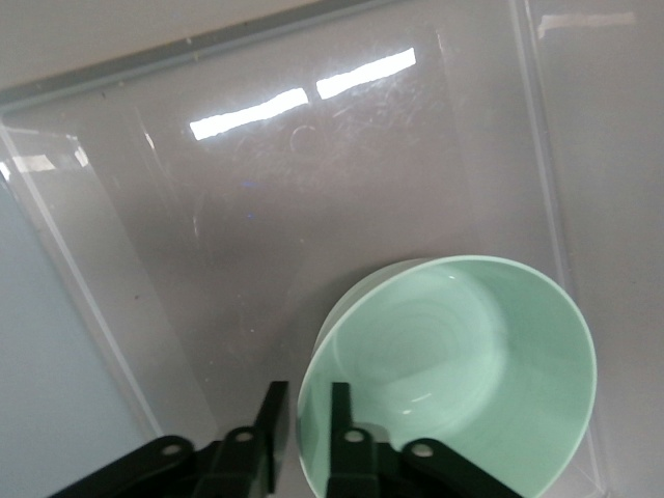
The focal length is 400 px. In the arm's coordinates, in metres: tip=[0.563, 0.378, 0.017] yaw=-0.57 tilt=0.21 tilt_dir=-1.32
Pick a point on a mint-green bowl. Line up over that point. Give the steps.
Mint-green bowl: pixel (464, 352)
Spot straight below the gripper: (310, 405)
Error right in the picture ≈ 0.078 m
Error up in the picture ≈ 0.004 m
Picture right, in the arm's axes = (cos(yaw), sin(yaw)) = (cos(-0.57), sin(-0.57)) = (0.842, -0.540)
Picture up, in the arm's axes = (-sin(yaw), cos(yaw)) = (0.540, 0.842)
Move = error right × picture right + error up × picture up = 0.078 × (0.842, -0.540) + 0.004 × (0.540, 0.842) = (0.068, -0.039) m
New position = tip + move = (0.563, 0.378) + (0.068, -0.039) = (0.631, 0.339) m
Length of the move = √(0.068² + (-0.039)²) = 0.078 m
Lined up to begin with (within 0.02 m)? 0.078 ≥ 0.02, so no
